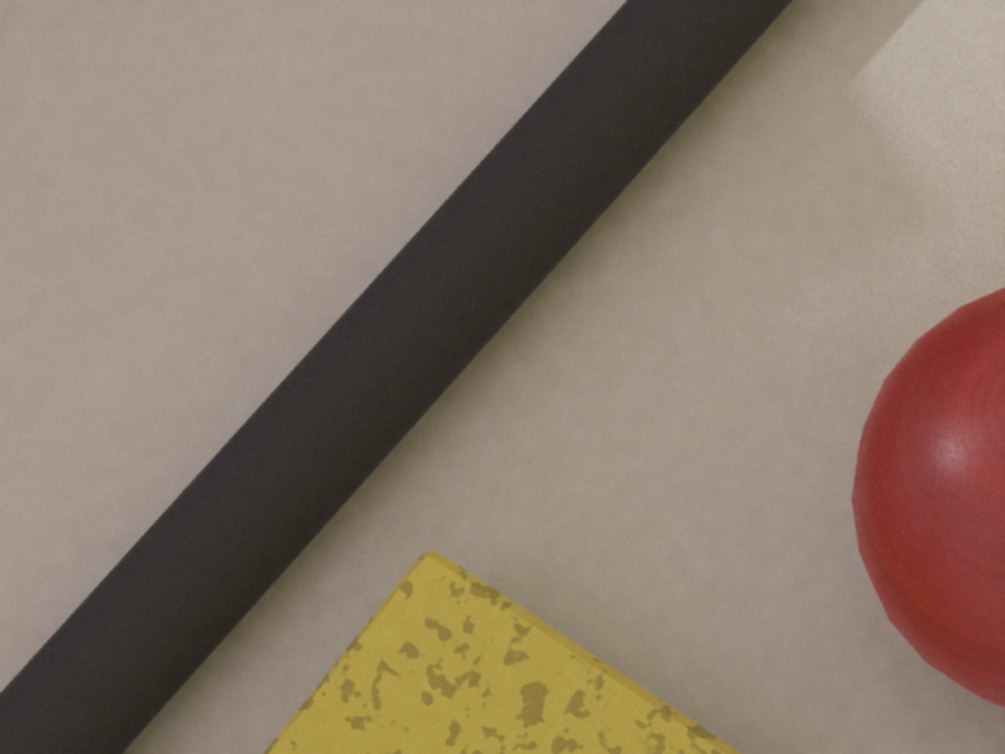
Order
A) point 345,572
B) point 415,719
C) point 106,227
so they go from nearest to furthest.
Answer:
point 415,719 < point 345,572 < point 106,227

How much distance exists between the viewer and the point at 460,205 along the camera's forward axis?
23.66 inches

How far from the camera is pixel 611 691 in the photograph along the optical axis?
0.547 m

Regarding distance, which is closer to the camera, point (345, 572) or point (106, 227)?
point (345, 572)

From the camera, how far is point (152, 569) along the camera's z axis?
0.581 meters

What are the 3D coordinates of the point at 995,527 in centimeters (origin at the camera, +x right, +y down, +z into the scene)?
(8.0, 2.4, 49.8)

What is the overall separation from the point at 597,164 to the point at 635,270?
24 mm

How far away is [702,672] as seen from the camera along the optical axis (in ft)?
1.873

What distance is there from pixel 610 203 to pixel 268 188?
0.256ft

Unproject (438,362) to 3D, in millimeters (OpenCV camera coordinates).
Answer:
(-12, -3, 595)

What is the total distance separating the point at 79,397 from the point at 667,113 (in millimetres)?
134

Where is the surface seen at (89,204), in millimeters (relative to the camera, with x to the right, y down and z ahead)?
(-88, -37, 655)

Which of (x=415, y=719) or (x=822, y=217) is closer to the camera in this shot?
(x=415, y=719)

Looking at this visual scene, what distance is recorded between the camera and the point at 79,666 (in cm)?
57.5

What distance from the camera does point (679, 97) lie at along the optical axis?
60.9 centimetres

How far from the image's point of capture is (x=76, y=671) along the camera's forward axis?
575 millimetres

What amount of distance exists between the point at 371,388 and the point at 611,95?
7.5cm

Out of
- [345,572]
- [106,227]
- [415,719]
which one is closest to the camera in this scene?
[415,719]

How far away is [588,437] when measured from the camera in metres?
0.599

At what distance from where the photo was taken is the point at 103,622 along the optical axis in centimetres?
57.8

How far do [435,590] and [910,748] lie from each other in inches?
3.57

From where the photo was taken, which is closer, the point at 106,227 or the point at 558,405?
the point at 558,405

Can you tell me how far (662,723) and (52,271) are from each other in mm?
183
